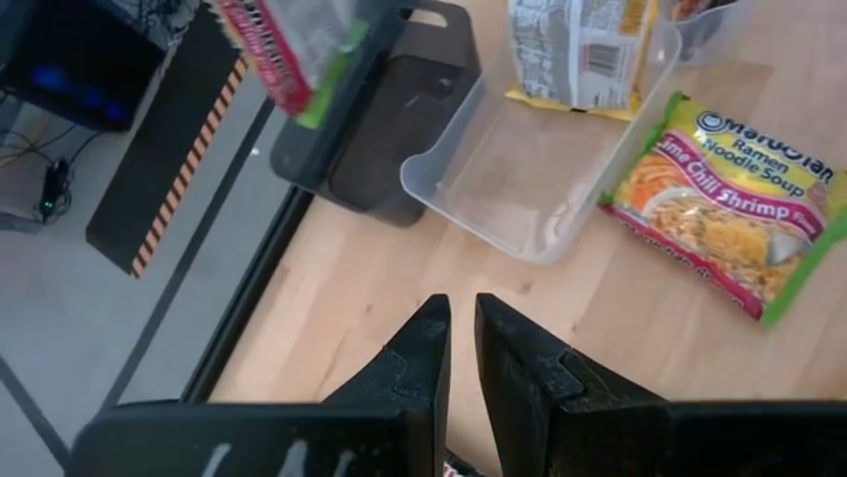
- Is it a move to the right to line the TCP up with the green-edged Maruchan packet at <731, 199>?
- Yes
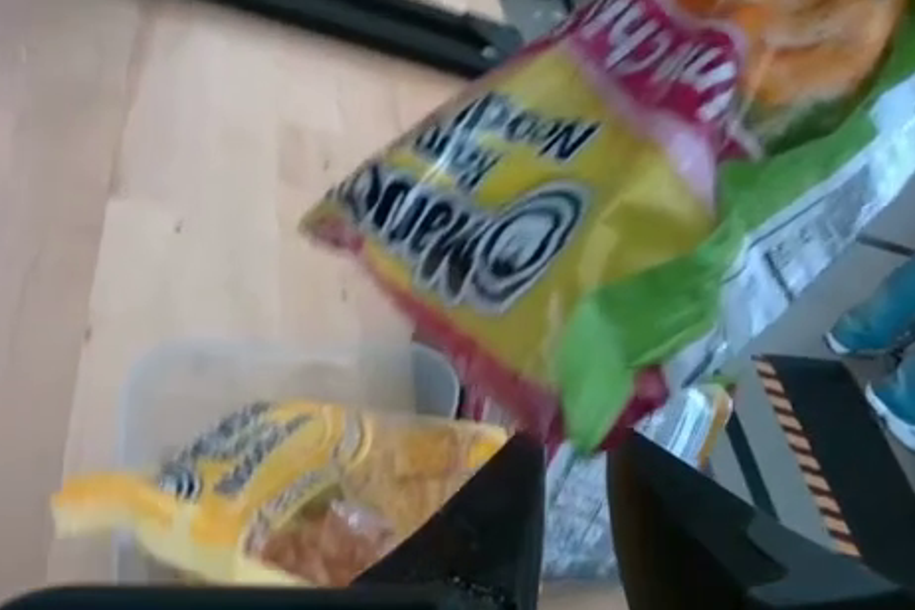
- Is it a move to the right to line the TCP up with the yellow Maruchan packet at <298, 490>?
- No
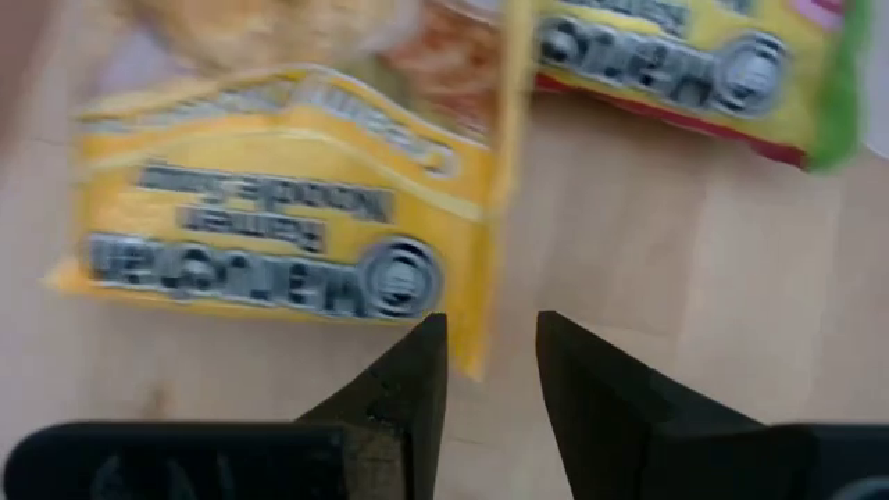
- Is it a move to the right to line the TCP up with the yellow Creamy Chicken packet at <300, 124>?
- No
